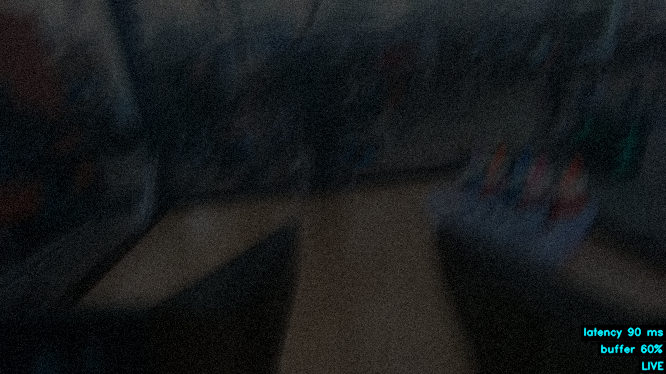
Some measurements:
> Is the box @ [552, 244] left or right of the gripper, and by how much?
23.9 cm to the right.
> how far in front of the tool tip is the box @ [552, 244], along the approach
23.4 cm.
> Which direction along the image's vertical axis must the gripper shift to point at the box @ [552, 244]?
Down.
